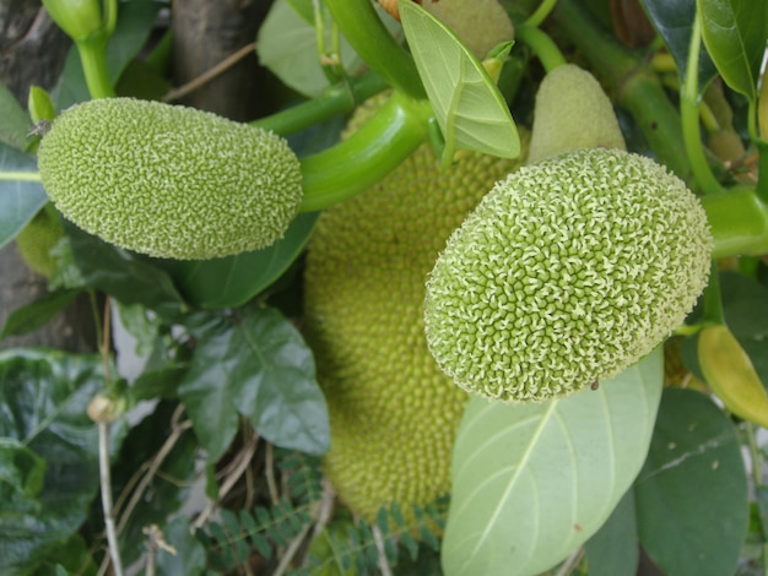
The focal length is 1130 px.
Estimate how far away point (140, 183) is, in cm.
51.9
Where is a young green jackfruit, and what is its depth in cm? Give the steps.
Position in the image: (387, 329)
Opposite edges: (364, 108), (372, 520)
Apparent size = √((372 − 364)² + (520 − 108)²) = 412 px
Physical size ≈ 27.0 cm
Distance = focal length × physical size / apparent size = 1130 × 27.0 / 412 = 74.1 cm
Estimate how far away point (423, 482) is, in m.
0.758
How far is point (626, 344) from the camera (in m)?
0.481
